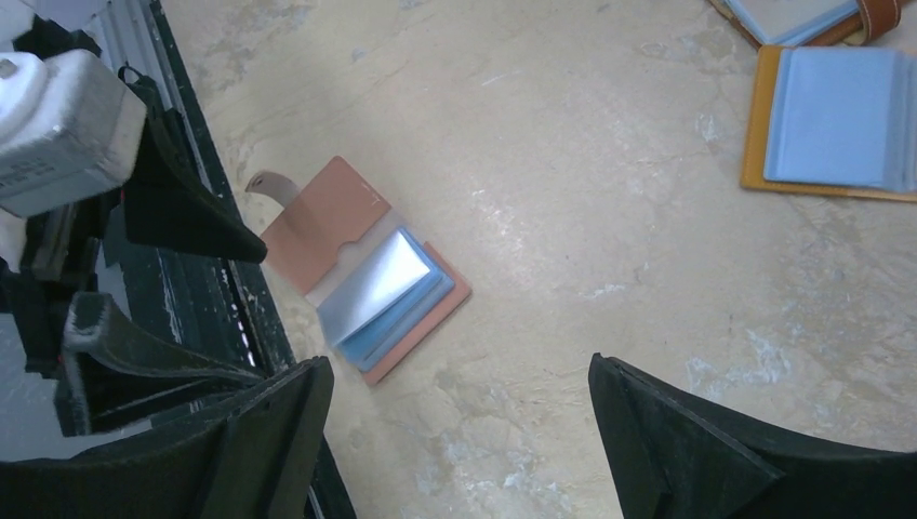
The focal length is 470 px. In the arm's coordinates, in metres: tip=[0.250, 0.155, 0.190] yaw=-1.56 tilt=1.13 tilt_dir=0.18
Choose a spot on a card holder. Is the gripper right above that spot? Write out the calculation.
Card holder: at (373, 276)
Where the gripper would land: (552, 414)
Error right in the picture ≈ -0.127 m
Error up in the picture ≈ 0.104 m
Picture right, in the arm's axes = (cos(yaw), sin(yaw)) = (cos(-1.56), sin(-1.56)) = (0.011, -1.000)
Picture up, in the arm's axes = (-sin(yaw), cos(yaw)) = (1.000, 0.011)
Move = error right × picture right + error up × picture up = -0.127 × (0.011, -1.000) + 0.104 × (1.000, 0.011) = (0.103, 0.128) m
New position = tip + move = (0.250, 0.155) + (0.103, 0.128) = (0.353, 0.283) m
Length of the move = √(0.103² + 0.128²) = 0.164 m
Lined up (within 0.02 m)? 0.164 ≥ 0.02, so no
